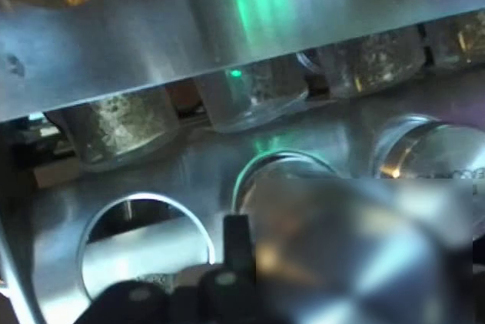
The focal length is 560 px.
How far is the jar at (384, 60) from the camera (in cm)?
25.0
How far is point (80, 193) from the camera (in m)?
0.205
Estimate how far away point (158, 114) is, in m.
0.212
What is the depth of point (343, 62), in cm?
23.3
